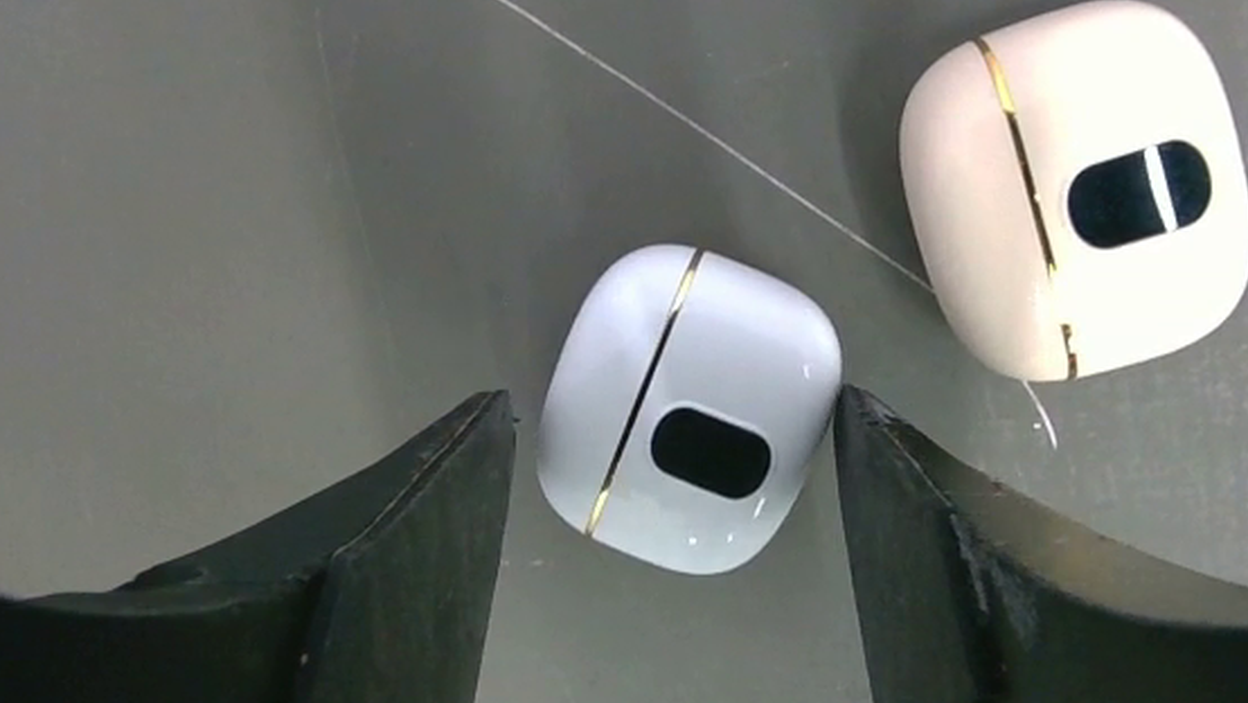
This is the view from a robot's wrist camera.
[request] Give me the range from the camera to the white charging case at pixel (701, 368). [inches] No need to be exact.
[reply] 5 inches
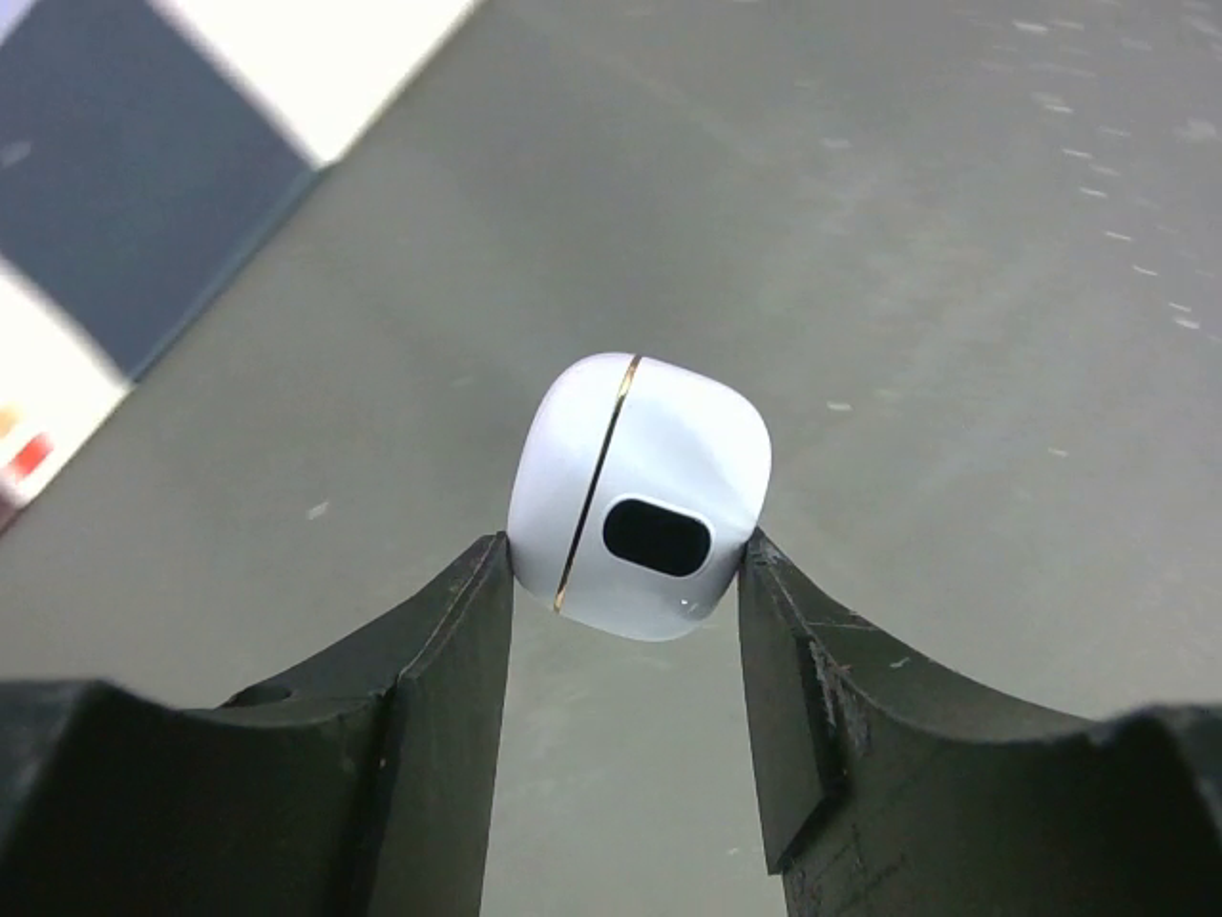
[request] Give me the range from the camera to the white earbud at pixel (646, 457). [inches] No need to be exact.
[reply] 5 inches
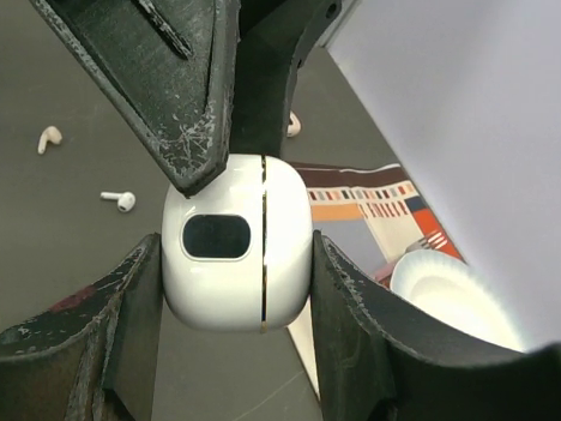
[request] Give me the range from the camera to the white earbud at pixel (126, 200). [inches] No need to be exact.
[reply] 18 inches
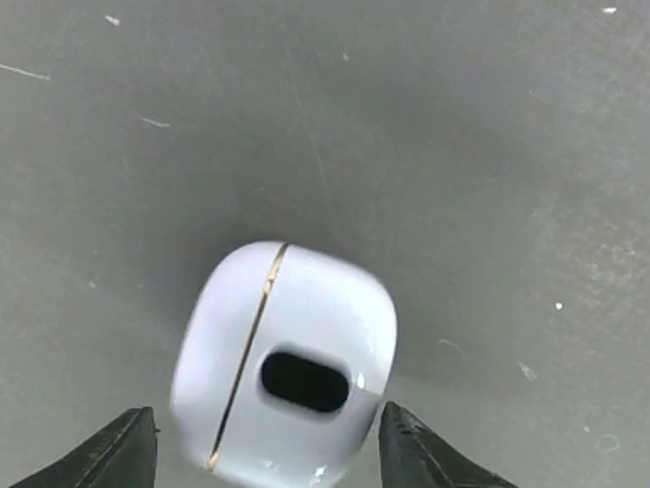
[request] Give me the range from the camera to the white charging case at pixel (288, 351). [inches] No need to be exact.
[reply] 5 inches
